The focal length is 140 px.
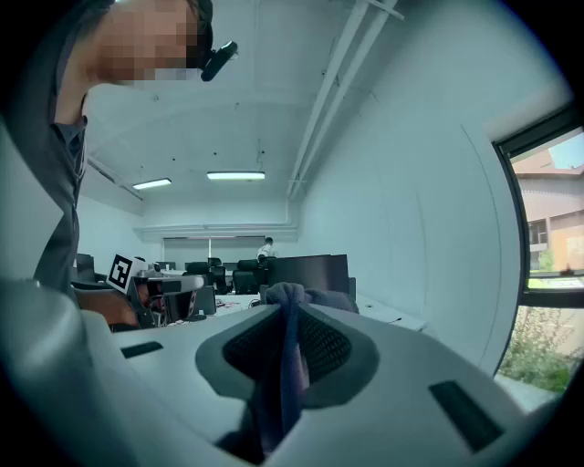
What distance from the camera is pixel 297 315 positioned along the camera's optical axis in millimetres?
99

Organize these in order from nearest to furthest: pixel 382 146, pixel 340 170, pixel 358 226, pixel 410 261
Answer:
pixel 410 261
pixel 382 146
pixel 358 226
pixel 340 170

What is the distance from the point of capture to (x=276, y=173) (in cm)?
330.7

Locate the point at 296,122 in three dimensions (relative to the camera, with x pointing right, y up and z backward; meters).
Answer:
(0.058, 1.963, -1.963)

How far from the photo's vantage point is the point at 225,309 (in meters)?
1.058

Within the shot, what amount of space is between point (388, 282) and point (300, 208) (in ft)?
10.208

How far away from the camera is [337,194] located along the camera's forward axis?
1.896 metres

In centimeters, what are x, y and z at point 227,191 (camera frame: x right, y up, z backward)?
(-174.4, 123.8, -339.6)

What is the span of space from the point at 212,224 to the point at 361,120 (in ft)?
12.071

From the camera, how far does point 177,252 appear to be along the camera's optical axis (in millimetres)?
3475

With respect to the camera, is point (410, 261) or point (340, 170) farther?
point (340, 170)

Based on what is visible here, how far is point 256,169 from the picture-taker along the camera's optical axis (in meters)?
3.093

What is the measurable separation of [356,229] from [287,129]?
2.104m

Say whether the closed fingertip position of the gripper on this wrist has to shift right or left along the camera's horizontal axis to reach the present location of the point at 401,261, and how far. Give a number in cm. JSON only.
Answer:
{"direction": "right", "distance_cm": 84.8}

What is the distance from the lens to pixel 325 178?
2.258m

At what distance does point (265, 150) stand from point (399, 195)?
264.0cm

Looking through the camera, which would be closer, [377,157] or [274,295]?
[274,295]

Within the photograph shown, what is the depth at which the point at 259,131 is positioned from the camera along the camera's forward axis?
2104 millimetres

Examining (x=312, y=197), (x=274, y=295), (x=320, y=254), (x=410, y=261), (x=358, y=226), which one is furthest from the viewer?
(x=312, y=197)

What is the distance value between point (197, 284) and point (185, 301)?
0.190 ft

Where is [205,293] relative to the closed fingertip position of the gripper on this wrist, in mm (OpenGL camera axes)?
(-665, -381, -815)

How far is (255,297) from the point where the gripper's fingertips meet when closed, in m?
1.529

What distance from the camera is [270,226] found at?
3.659m

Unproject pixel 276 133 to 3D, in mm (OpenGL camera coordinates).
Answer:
(-291, 1913, -2185)

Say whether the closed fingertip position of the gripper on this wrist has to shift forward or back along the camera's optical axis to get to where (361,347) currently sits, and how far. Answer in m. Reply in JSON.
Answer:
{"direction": "back", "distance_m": 0.056}

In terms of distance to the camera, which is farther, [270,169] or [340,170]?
[270,169]

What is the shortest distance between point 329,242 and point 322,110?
1.865 metres
